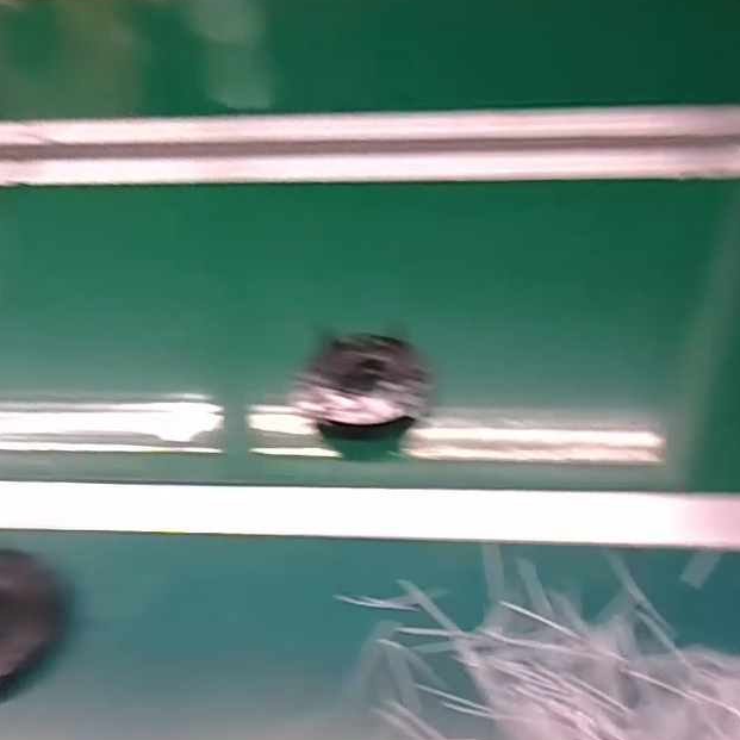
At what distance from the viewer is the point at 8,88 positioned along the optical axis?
1773mm

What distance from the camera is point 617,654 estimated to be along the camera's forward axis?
376 millimetres

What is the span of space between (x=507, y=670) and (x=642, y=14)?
842mm

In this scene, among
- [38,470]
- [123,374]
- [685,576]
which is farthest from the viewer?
[123,374]

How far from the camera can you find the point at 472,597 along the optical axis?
1.376 ft

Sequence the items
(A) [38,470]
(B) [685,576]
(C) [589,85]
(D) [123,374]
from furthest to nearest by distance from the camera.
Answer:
(D) [123,374], (C) [589,85], (A) [38,470], (B) [685,576]

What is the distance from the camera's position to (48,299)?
40.48 inches

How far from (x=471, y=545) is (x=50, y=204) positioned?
78.1 cm

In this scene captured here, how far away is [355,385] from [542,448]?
160 millimetres

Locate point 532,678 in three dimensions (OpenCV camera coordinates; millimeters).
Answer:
(99, 188, 374)

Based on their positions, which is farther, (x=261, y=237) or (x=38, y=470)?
(x=261, y=237)

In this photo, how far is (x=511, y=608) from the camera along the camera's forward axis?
16.18 inches

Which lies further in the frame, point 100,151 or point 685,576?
point 100,151

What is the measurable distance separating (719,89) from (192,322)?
77.0 centimetres

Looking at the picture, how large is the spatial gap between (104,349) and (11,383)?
12.7cm

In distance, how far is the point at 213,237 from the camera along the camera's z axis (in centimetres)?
108.6

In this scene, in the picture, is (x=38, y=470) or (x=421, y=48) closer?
(x=38, y=470)

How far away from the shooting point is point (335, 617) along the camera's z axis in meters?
0.421

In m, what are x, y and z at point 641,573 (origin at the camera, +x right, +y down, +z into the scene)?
(0.182, 0.136, 0.414)

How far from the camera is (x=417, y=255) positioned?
107.5 cm

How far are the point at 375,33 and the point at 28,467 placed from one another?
80.4 cm

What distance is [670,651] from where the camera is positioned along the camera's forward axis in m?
0.370

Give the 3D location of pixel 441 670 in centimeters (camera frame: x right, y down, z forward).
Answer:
(4.5, 18.8, 39.0)
